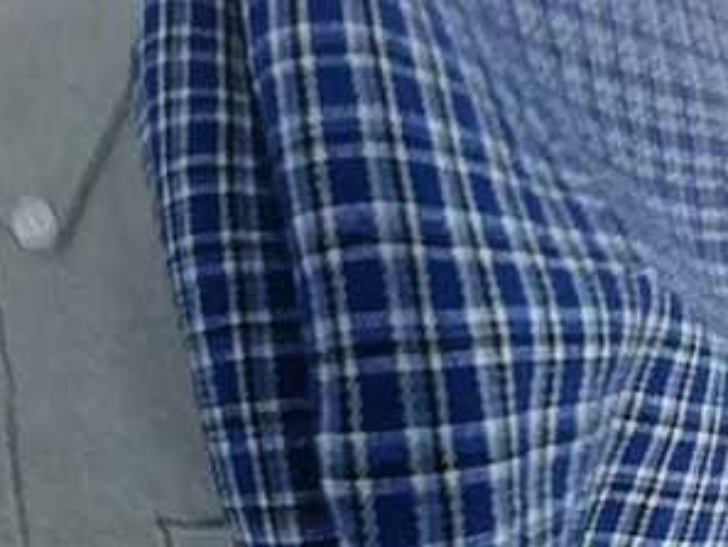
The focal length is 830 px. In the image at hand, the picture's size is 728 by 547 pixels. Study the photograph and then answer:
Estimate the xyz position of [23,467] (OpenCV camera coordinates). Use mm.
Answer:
(-96, 53, 214)

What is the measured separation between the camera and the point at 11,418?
0.216 meters

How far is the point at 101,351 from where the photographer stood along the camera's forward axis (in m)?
0.215

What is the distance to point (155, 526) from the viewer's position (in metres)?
0.207

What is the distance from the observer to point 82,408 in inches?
8.43

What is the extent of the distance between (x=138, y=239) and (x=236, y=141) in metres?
0.115

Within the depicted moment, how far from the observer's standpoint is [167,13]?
0.113 m

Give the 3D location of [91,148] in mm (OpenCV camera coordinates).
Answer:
(-74, -34, 214)

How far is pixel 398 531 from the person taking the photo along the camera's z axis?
90mm

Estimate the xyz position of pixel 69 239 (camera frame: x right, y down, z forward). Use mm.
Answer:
(-80, -9, 216)

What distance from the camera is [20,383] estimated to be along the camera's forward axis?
21.7cm

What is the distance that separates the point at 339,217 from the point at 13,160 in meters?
0.149

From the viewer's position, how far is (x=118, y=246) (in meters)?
0.216

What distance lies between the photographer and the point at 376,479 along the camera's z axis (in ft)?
0.300

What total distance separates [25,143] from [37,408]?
7.2 centimetres

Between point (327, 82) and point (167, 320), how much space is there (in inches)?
5.10
